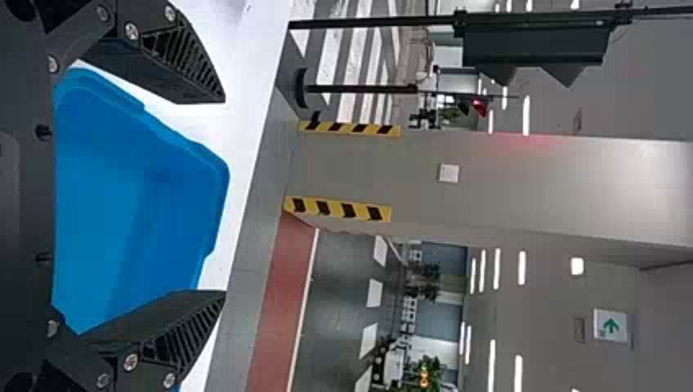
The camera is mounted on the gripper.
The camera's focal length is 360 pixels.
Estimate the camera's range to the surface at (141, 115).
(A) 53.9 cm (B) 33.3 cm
(B)
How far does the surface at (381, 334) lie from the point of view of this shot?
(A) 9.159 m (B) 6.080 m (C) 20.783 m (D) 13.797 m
(A)
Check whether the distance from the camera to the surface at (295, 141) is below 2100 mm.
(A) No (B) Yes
(A)
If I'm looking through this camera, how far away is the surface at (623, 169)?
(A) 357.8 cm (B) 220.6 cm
(B)
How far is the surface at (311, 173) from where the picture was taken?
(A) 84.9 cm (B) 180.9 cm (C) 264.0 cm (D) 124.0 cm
(C)
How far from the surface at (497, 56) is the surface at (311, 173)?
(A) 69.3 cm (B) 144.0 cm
(B)
